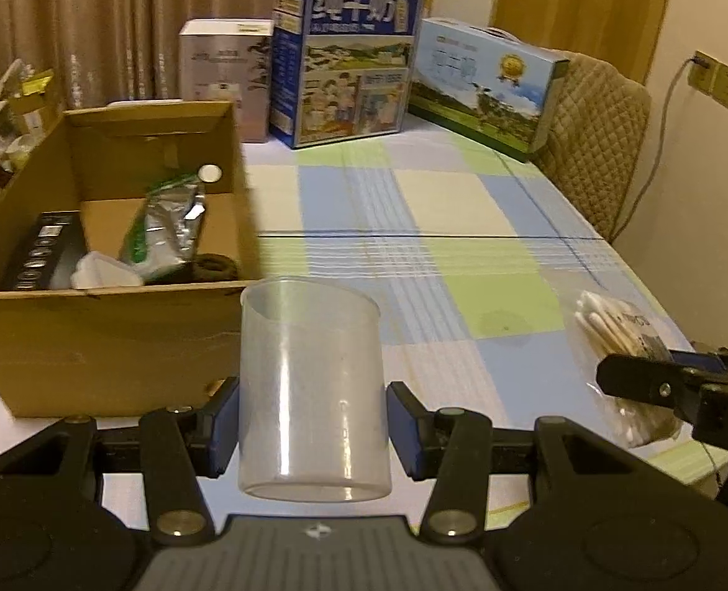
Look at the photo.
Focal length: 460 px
Distance from point 518,144 to point 102,7 in millimetres? Roughly is fine.
Just about 1500mm.
Where in the image can you see an open cardboard box?
107,320
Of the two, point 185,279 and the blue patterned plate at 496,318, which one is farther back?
I can't tell, because I don't see any blue patterned plate.
Point 40,27 or the checked worktop at 455,232, farther from camera?
Point 40,27 is further away.
